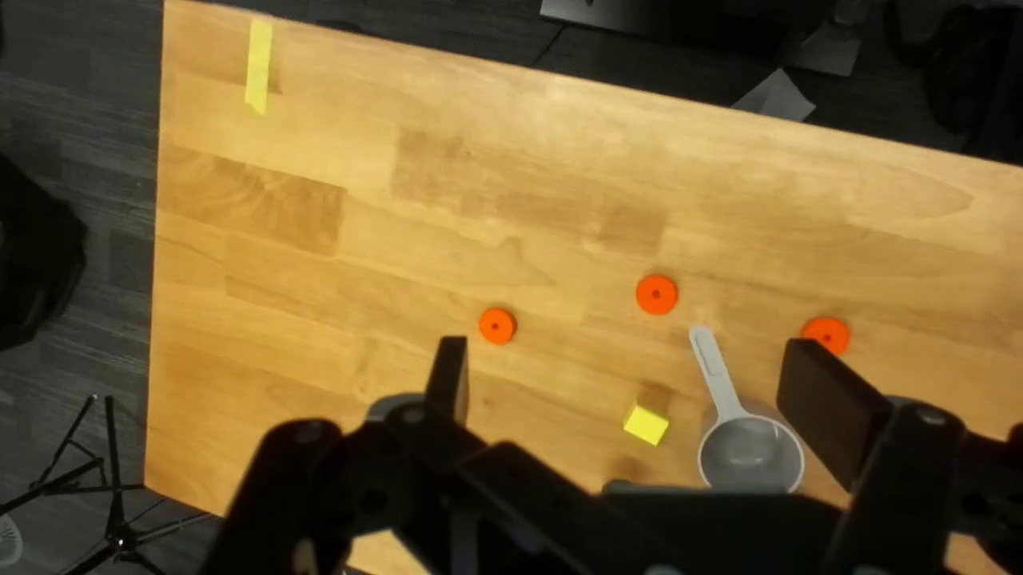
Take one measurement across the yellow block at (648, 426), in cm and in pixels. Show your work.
Real size: about 3.6 cm
Opposite edges: (628, 416), (664, 434)
Apparent size = sqrt((664 - 628)^2 + (434 - 416)^2) = 40 px
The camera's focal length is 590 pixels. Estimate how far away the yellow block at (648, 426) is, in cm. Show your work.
Depth = focal length * real size / apparent size = 590 * 3.6 / 40 = 53.1 cm
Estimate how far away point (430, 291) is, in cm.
60.1
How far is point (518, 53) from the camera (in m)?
1.243
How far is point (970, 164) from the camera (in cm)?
46.4
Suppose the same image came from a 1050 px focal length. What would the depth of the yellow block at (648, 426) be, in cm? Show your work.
Depth = focal length * real size / apparent size = 1050 * 3.6 / 40 = 94.5 cm
